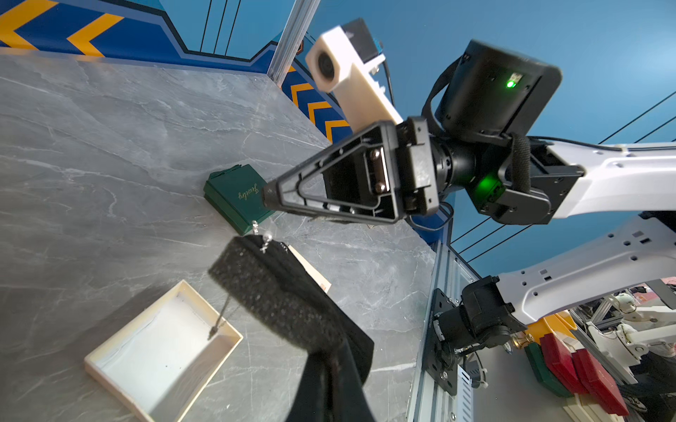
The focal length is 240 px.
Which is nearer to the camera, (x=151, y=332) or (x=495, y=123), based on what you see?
(x=495, y=123)

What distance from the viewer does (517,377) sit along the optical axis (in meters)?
0.541

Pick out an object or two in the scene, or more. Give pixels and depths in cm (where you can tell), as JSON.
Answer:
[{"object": "black foam insert", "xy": [279, 292], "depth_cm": 7.6}, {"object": "green jewelry box", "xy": [238, 197], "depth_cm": 34.2}, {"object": "necklace", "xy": [264, 240]}]

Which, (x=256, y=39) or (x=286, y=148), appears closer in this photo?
(x=286, y=148)

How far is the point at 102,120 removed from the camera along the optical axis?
33.4 cm

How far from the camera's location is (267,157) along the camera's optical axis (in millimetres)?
497

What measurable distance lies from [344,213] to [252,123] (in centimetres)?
45.9

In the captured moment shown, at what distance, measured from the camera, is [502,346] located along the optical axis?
58.2 cm

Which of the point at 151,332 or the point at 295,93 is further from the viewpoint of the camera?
the point at 295,93

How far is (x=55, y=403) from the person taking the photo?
17.8cm

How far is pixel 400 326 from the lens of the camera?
1.404ft

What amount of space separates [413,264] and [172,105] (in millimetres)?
589

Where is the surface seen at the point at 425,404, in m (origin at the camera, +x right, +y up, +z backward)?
(0.145, -0.284, -0.363)

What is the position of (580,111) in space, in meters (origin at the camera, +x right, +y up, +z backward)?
(0.542, 0.194, -0.513)

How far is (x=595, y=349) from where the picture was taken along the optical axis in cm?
89.1

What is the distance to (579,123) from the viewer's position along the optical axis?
20.46 inches

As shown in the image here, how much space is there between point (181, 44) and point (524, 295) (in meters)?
0.788

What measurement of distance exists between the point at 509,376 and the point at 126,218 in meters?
0.767
